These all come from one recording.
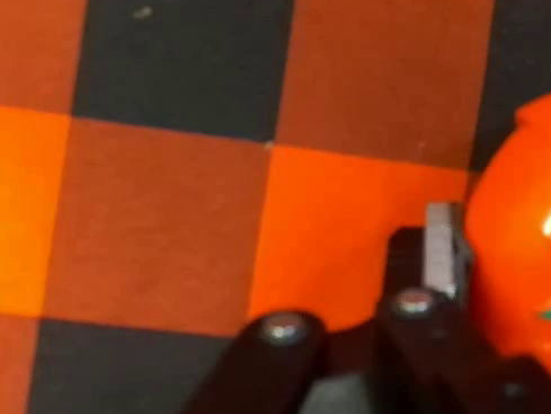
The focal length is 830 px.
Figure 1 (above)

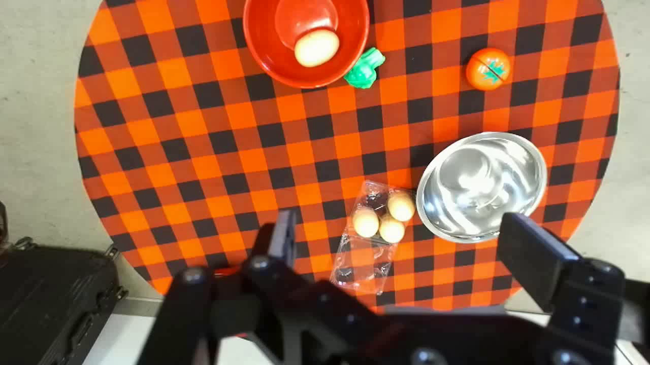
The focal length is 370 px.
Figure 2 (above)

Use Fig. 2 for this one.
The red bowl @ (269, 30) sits 52.7 centimetres from the camera.
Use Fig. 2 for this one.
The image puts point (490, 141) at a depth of 59.5 centimetres.
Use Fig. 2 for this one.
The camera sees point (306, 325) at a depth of 8.9 centimetres.
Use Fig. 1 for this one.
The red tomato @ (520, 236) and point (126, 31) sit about 9.2 centimetres from each other.
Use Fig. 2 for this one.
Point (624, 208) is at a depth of 143.3 centimetres.
